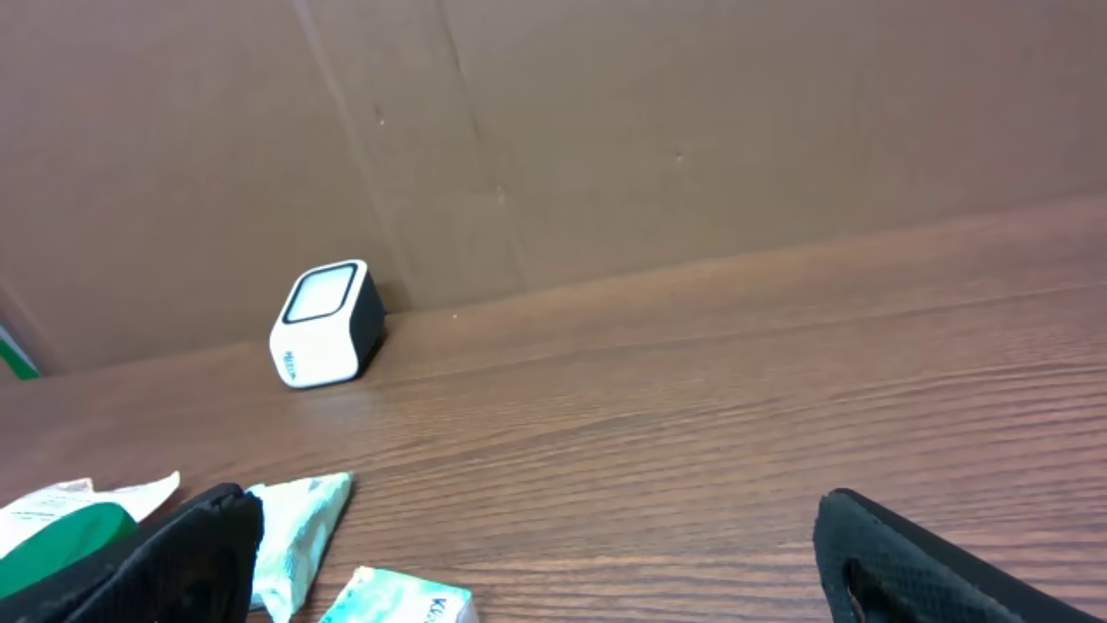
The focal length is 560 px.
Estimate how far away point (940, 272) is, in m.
0.47
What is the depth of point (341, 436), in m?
0.48
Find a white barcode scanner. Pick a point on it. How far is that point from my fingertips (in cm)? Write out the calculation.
Where the fingertips would meet: at (547, 515), depth ≈ 9.5 cm
White barcode scanner: at (329, 329), depth ≈ 54.8 cm
Forward = object depth - fingertip depth = 54.8 - 9.5 = 45.3 cm
Right of the fingertips ≈ -21.4 cm
Down from the fingertips ≈ -1.5 cm
Straight-line distance = √(forward² + right² + down²) = √(45.3² + (-21.4)² + (-1.5)²) = 50.1 cm
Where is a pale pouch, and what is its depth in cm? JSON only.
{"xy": [301, 502], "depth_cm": 37.6}
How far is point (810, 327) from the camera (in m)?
0.45
